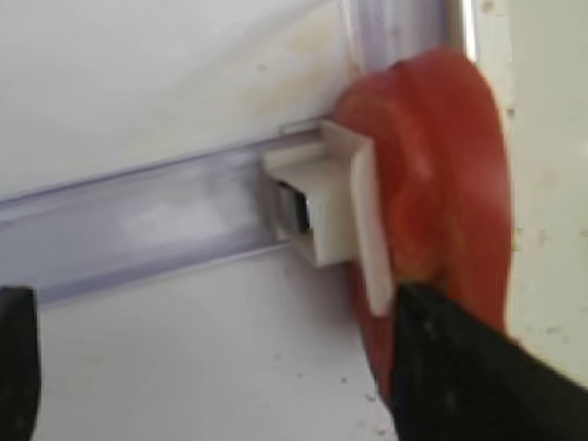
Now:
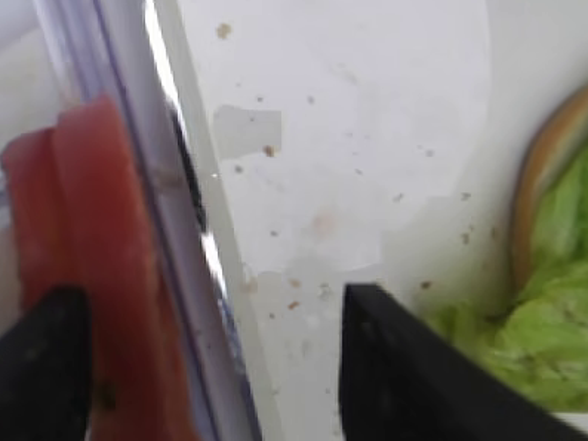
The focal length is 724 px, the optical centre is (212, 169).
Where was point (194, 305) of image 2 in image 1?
hidden
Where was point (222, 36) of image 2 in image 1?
[485, 10]
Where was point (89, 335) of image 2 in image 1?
on the gripper
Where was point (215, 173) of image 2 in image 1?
hidden
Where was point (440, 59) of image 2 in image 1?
out of view
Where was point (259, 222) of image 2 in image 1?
hidden
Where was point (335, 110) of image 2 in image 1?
[567, 79]
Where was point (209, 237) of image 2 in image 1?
hidden
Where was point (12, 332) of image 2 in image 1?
on the gripper
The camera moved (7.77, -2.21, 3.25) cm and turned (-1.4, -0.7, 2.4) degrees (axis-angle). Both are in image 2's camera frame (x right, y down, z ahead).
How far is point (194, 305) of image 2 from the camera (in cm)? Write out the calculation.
Same point in image 1: hidden, so can't triangulate
Estimated depth ≈ 19.4 cm
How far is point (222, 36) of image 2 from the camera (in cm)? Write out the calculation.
Same point in image 1: (485, 10)
Lens distortion: small
Corrected for the turn = (485, 10) rotated by (1.4, 0.7, -2.4) degrees = (489, -21)
Parallax in x = 489 - 222 = 267 px
Pixels from centre = 489 - 212 = 277 px
Depth = (focal length · move right - pixels from centre · move ahead) / parallax = (724 · 7.77 - 277 · 3.25) / 267 = (5625.48 - 900.25) / 267 = 4725.23 / 267 = 17.7 cm
